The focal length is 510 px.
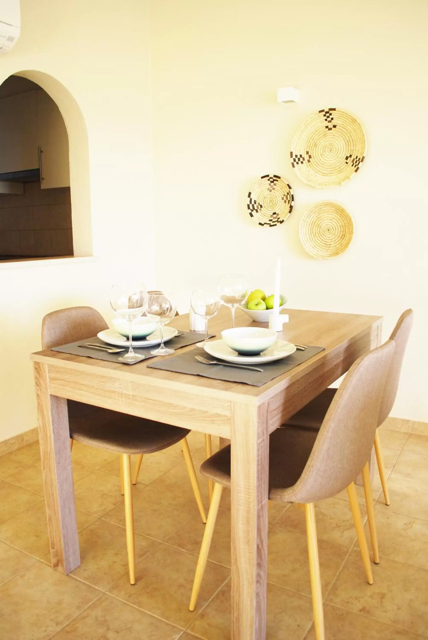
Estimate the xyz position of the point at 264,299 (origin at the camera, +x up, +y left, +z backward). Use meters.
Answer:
(0.08, -0.20, -2.05)

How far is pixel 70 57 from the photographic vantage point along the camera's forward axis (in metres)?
2.86

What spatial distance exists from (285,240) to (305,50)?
3.49 feet

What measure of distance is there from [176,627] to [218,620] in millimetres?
125

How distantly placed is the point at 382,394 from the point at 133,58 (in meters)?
2.72

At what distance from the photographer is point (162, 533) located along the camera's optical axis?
6.47 ft

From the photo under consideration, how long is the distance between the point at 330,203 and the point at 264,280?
634 millimetres

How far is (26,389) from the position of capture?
279 centimetres

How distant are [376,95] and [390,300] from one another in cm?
110

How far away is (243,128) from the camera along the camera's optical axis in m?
3.16

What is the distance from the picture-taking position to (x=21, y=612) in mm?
1572

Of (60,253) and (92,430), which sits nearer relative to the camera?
(92,430)

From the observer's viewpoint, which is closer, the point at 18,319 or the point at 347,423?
the point at 347,423

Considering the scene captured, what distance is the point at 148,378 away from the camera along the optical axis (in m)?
1.38

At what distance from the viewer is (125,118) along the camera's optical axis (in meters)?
3.28

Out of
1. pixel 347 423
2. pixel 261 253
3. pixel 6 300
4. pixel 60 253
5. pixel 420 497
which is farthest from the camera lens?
pixel 60 253

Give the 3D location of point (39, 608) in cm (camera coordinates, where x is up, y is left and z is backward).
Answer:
(-89, 54, -159)

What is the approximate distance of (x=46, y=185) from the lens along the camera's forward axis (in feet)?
13.4

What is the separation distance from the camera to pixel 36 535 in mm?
1967

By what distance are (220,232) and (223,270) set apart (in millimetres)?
248

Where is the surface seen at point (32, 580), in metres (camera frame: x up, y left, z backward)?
(-0.87, 0.61, -1.71)

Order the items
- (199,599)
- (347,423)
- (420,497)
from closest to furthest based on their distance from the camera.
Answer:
(347,423) → (199,599) → (420,497)

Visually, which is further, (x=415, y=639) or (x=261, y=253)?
(x=261, y=253)
